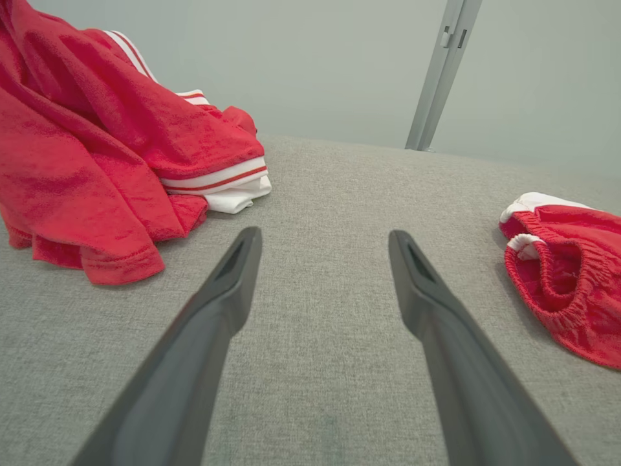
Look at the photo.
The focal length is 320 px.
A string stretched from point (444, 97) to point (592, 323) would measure 0.60 m.
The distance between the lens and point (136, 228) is 0.19 m.
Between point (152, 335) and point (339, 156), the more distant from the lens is point (339, 156).
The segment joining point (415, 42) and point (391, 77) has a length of 0.08 m.
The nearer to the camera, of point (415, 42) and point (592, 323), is point (592, 323).
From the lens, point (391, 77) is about 0.64 m away.
